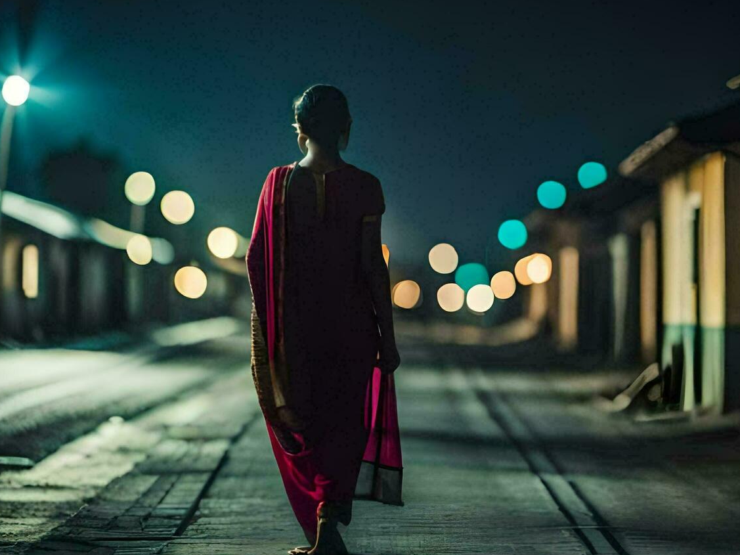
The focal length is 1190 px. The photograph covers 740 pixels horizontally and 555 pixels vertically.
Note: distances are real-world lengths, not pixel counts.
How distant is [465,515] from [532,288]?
4238 cm

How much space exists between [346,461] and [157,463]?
4.80 m

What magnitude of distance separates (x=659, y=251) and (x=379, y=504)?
11526 mm

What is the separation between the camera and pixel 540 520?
6988 millimetres

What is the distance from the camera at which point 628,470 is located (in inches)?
379

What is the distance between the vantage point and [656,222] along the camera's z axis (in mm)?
18888

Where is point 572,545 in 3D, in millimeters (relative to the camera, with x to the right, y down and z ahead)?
(1058, 1397, 6176)

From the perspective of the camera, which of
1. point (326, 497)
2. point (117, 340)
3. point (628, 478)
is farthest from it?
point (117, 340)

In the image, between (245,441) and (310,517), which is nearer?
(310,517)

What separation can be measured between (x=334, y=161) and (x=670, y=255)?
495 inches

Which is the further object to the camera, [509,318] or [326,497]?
[509,318]

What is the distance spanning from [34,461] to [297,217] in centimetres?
575

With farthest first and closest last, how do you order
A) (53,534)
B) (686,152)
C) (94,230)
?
1. (94,230)
2. (686,152)
3. (53,534)

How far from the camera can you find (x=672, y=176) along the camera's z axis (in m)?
17.2

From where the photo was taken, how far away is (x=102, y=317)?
5094 cm

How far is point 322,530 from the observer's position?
5622mm

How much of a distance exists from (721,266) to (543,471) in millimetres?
5462

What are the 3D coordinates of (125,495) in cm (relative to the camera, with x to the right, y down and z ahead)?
(-171, 152, 831)

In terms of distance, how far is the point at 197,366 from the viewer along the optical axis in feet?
82.6

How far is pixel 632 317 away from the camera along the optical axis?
924 inches

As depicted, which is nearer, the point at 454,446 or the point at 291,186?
the point at 291,186

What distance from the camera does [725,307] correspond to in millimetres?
13734

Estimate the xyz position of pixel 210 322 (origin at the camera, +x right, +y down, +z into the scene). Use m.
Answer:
(-9.29, 2.60, 69.26)
